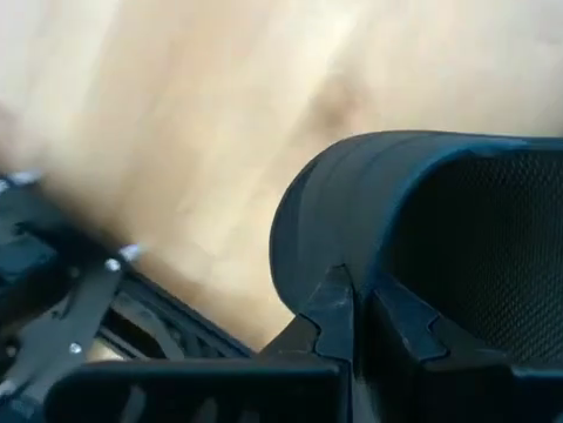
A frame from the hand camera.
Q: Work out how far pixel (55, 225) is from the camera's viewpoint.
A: 0.29 m
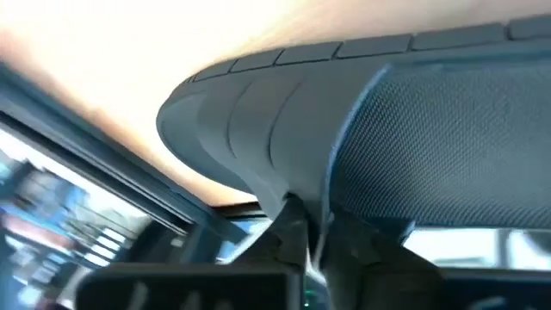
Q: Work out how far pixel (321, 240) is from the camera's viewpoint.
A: 0.08 m
